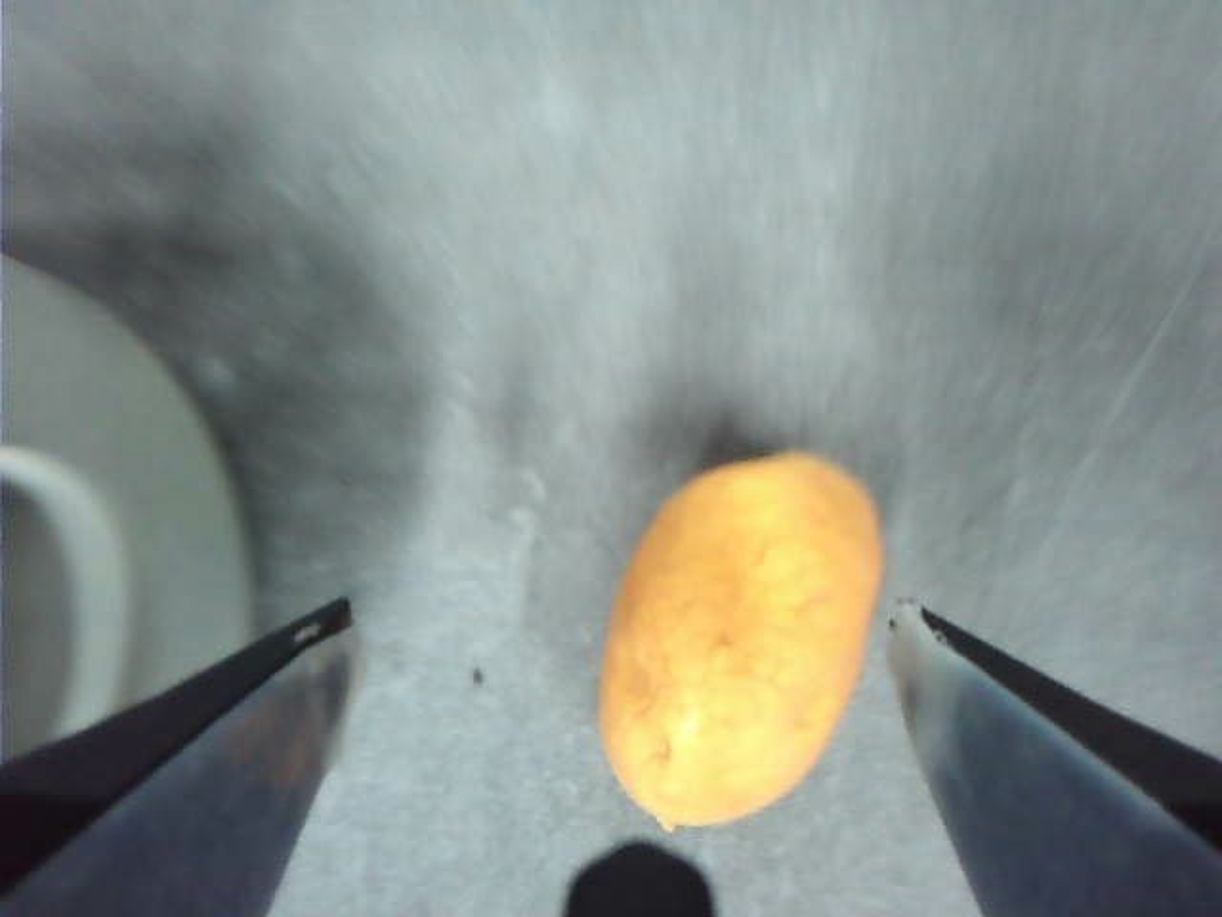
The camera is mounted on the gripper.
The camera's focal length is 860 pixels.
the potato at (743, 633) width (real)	5.8 cm
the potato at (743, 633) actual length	8.6 cm
